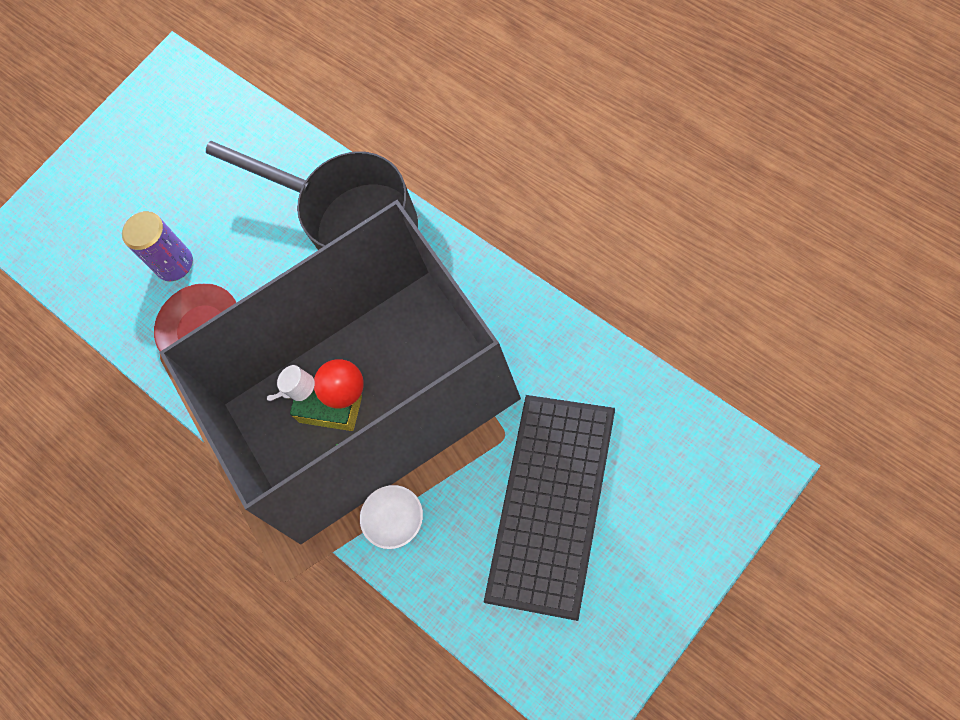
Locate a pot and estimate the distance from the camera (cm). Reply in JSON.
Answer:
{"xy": [333, 190], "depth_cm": 173.5}

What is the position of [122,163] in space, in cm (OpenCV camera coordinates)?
(-60.9, -33.5, 185.5)

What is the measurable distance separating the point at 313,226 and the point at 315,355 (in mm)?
210

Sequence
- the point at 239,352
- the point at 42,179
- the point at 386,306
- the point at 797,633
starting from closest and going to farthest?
the point at 239,352 → the point at 386,306 → the point at 42,179 → the point at 797,633

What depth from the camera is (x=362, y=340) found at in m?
1.657

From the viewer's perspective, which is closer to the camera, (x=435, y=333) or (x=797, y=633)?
(x=435, y=333)

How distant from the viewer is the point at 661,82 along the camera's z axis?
2.567m

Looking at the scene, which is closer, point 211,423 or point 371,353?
point 211,423

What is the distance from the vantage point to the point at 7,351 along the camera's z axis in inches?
102.18

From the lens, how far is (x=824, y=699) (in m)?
2.031

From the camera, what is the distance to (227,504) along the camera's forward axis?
236.4cm

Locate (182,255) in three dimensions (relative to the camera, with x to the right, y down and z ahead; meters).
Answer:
(-0.470, -0.165, 1.720)

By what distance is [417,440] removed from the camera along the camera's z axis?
1.491 meters

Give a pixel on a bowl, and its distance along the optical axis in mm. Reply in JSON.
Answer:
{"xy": [391, 517], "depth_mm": 1548}

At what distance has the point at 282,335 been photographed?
158.8 centimetres

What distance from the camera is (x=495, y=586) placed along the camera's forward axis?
58.14 inches

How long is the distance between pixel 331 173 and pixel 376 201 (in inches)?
3.39

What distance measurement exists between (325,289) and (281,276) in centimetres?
9.8

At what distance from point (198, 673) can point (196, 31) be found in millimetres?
1634
